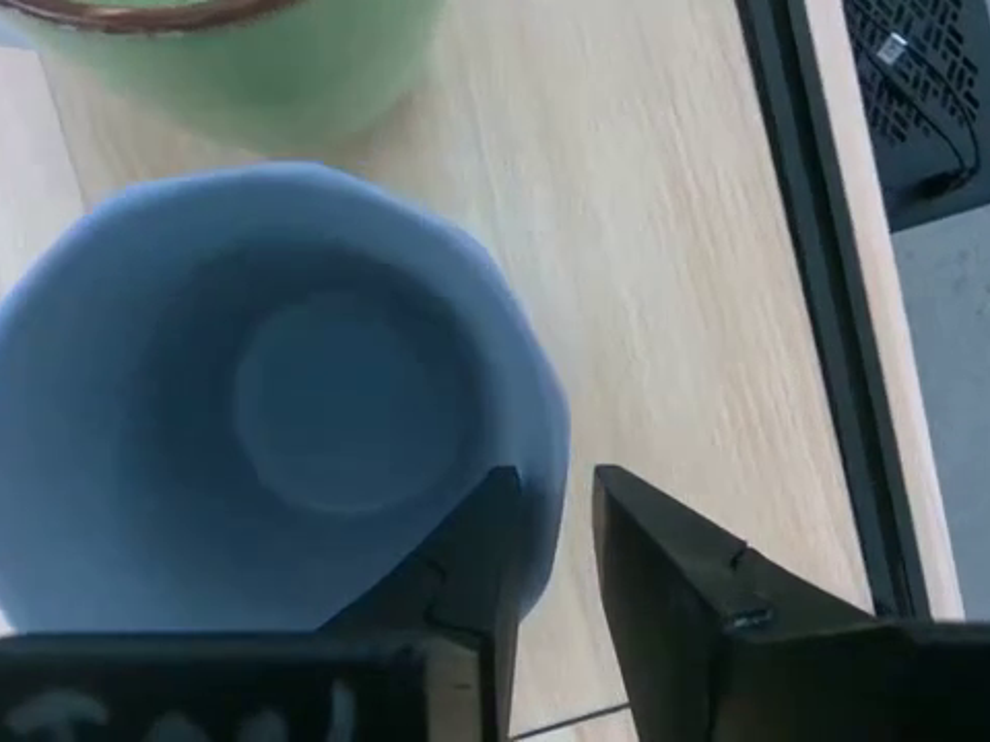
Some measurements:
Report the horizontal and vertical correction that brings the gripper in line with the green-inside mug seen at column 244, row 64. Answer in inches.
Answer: 1.9in to the left, then 2.5in up.
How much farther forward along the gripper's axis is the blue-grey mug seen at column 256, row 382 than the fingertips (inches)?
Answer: 2.8in.
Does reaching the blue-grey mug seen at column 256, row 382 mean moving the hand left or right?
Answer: Left.
